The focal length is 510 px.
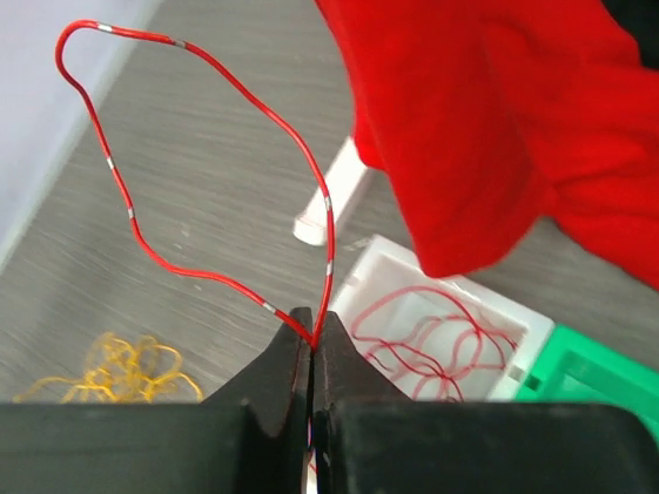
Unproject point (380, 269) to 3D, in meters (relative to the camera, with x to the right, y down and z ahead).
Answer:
(0.033, 0.015, 0.332)

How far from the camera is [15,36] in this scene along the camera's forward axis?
637 mm

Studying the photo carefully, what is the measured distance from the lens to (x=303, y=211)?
46.1 centimetres

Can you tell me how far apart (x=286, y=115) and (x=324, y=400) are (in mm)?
462

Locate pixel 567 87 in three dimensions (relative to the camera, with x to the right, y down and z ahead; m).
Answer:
(0.170, -0.114, 0.367)

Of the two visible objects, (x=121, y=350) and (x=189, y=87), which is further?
(x=189, y=87)

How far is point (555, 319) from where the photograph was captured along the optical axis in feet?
1.130

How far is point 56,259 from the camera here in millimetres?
568

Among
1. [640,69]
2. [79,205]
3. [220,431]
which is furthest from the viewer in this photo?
[79,205]

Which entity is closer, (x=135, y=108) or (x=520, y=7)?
(x=520, y=7)

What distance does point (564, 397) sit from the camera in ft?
1.044

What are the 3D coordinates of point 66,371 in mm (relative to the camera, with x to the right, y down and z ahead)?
(-264, 125, 500)

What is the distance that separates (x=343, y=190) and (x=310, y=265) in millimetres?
69

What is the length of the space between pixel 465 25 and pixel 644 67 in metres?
0.284

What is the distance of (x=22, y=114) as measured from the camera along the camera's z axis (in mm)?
669

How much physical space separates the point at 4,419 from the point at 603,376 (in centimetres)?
29.6

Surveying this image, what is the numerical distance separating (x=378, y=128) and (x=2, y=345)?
1.812 ft

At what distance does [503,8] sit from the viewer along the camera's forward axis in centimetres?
40.9

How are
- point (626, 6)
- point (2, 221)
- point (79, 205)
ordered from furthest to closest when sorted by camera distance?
point (2, 221)
point (79, 205)
point (626, 6)

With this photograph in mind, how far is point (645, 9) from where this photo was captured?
0.384 m

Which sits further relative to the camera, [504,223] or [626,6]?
[626,6]

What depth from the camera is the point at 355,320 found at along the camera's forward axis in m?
0.335

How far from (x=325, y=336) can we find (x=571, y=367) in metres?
0.222
